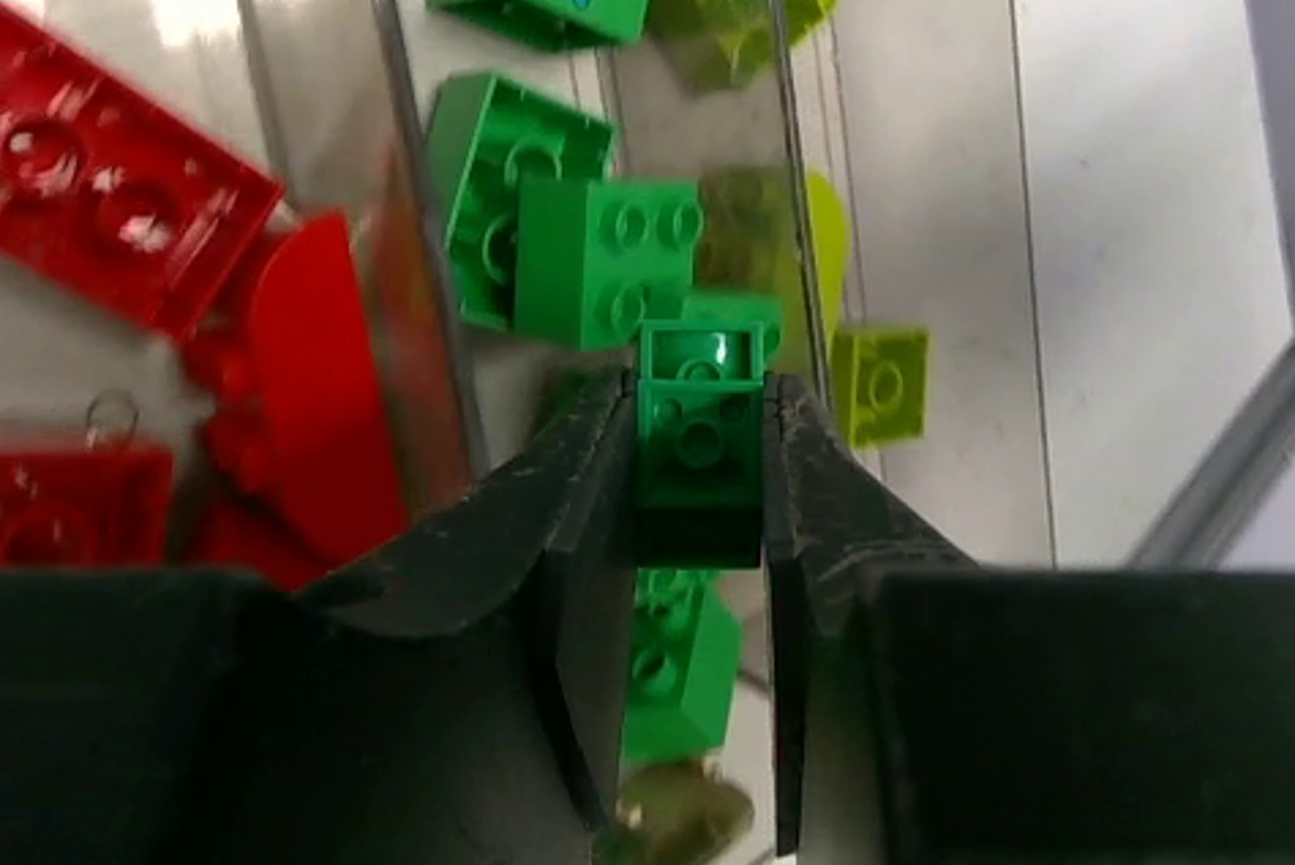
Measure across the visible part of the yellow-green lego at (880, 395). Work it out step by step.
Physical span ≈ 3.3 cm
Endpoints: (880, 328), (880, 443)
Span in pixels = 443 − 328 = 115 px
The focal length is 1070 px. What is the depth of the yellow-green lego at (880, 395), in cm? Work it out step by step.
Distance = focal length × physical span / span in pixels = 1070 × 3.3 / 115 = 30.7 cm
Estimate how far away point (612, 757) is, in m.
0.10
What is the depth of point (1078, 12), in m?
0.39
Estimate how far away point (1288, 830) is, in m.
0.03
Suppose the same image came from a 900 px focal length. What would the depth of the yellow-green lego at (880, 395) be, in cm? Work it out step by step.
Distance = focal length × physical span / span in pixels = 900 × 3.3 / 115 = 25.8 cm
